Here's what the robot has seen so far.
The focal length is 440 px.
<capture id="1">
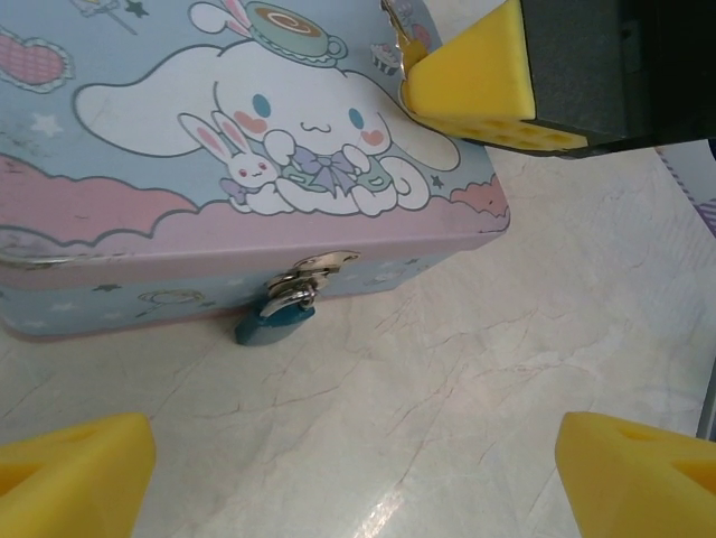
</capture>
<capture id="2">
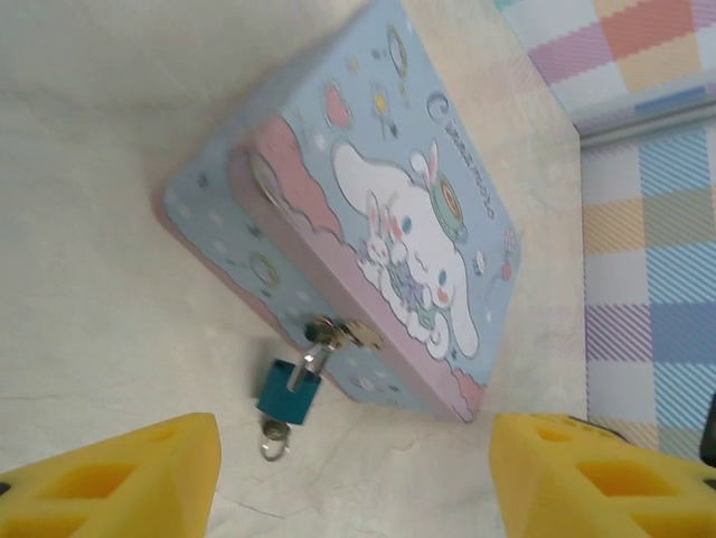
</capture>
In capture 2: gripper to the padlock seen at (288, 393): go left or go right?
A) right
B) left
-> B
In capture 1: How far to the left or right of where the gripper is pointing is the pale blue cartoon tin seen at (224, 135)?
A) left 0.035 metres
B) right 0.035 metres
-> A
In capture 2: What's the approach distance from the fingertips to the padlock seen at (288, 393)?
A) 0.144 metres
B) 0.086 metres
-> B
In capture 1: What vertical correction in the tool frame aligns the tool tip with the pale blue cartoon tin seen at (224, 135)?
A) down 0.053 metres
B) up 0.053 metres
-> B
